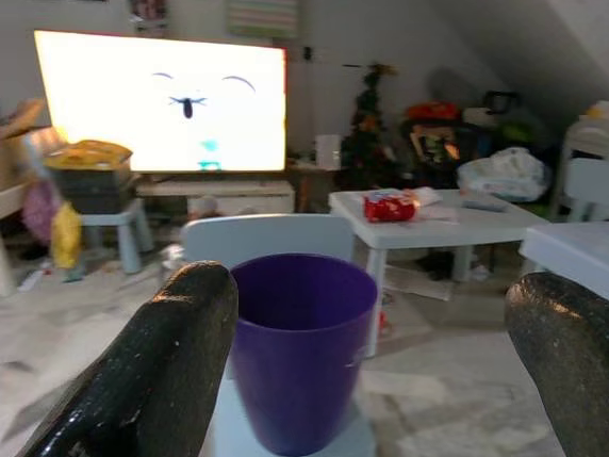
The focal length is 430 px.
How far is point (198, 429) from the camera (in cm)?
7.9
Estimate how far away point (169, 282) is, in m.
0.084
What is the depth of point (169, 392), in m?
0.064
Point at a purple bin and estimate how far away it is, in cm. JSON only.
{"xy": [306, 305], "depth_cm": 87.2}
